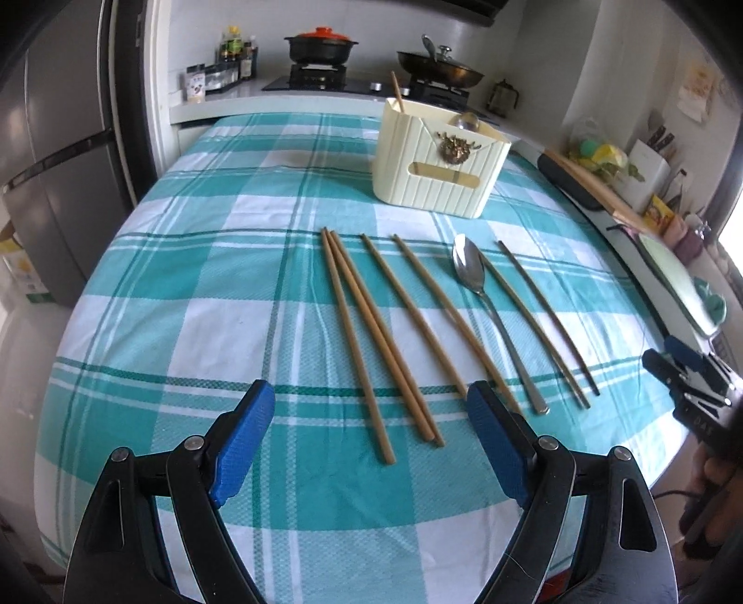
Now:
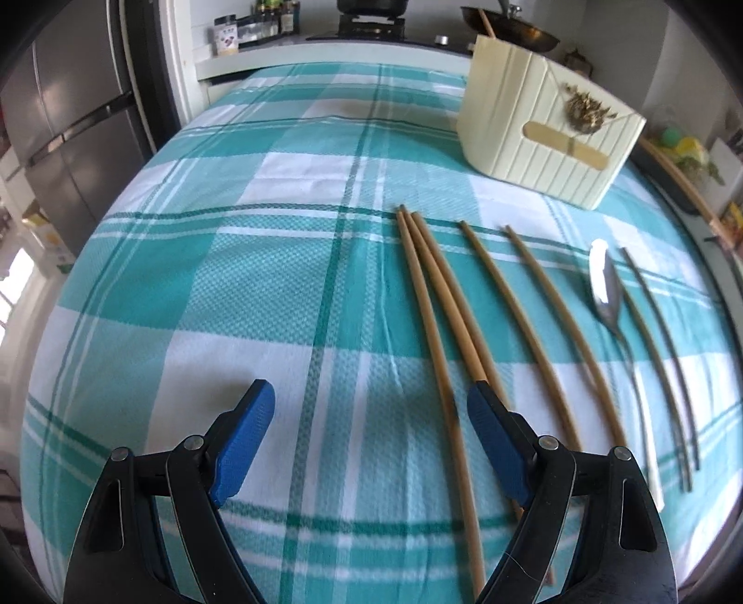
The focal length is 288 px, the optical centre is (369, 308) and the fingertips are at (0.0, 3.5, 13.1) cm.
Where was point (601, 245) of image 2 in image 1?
[463, 238]
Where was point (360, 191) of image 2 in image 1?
[300, 220]
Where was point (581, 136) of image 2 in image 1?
[453, 166]
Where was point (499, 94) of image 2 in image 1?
[391, 146]
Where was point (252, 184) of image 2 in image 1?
[231, 216]
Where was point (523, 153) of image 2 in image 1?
[411, 184]
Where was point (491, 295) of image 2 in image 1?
[377, 274]
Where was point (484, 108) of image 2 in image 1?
[383, 156]
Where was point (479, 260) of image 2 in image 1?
[372, 256]
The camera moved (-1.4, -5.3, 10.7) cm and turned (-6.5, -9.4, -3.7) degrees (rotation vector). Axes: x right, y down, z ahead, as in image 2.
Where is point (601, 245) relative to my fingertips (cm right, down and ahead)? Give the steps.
Match in image 1: (463, 238)
Lens distortion: too large to triangulate
Depth by eye ≈ 15.2 cm
Right of the camera ≈ 16.6 cm
Down from the camera ≈ -4.5 cm
Offset = (right, down, depth) - fingertips = (16.6, -4.5, 15.2) - (0.0, 3.5, 13.1) = (16.6, -8.0, 2.1) cm
Would closing now pinch that exact spot? no
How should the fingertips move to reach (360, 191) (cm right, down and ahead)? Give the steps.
Match in image 1: (300, 220)
Lens distortion: small
With the camera's turn undone = (300, 220) rotated by (6.5, 9.4, 3.7) degrees = (354, 183)
Disparity in y = 183 - 191 = -8 px, too small to triangulate
Depth by eye ≈ 18.8 cm
Right of the camera ≈ -0.6 cm
Down from the camera ≈ -8.1 cm
Offset = (right, down, depth) - fingertips = (-0.6, -8.1, 18.8) - (0.0, 3.5, 13.1) = (-0.6, -11.6, 5.7) cm
Would closing now pinch that exact spot? no
